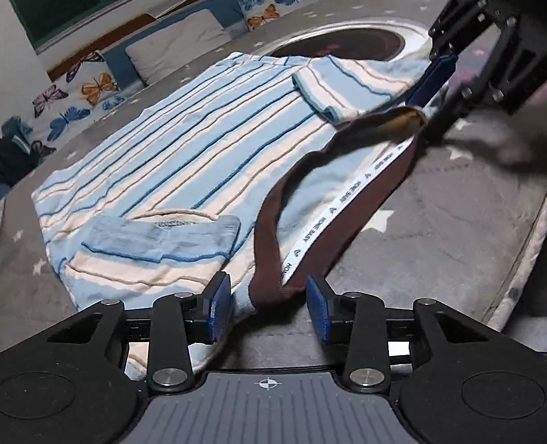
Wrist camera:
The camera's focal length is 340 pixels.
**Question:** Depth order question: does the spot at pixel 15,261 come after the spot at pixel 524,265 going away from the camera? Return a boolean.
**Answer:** True

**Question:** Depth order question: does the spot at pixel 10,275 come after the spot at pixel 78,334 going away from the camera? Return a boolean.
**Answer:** True

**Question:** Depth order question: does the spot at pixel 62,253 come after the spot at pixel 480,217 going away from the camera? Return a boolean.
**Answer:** True

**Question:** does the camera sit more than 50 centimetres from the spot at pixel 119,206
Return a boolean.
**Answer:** False

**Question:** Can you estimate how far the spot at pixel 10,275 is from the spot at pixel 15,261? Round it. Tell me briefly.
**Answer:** Estimated: 2 centimetres.

